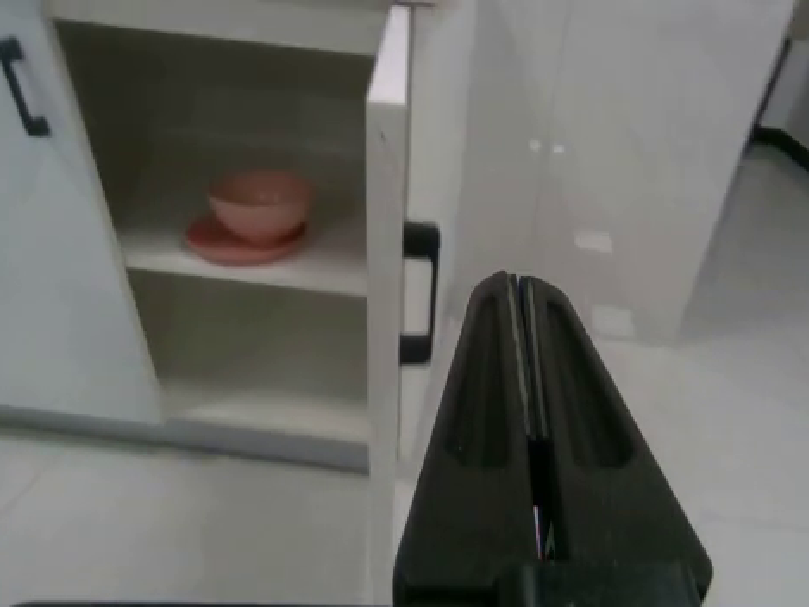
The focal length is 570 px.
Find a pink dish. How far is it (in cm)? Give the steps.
Pixel: (214, 244)
Edges: (185, 235), (296, 248)
Apparent span = sqrt((296 - 185)**2 + (248 - 235)**2) = 112 px
True span ~ 15.4 cm
Depth = focal length * true span / apparent span = 570 * 15.4 / 112 = 78.4 cm
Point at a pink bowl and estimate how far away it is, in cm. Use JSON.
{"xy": [264, 190], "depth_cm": 86.7}
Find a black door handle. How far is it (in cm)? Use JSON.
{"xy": [7, 49], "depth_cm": 59.6}
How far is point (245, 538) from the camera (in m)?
0.884
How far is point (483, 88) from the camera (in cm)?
115.8
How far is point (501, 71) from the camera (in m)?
1.144
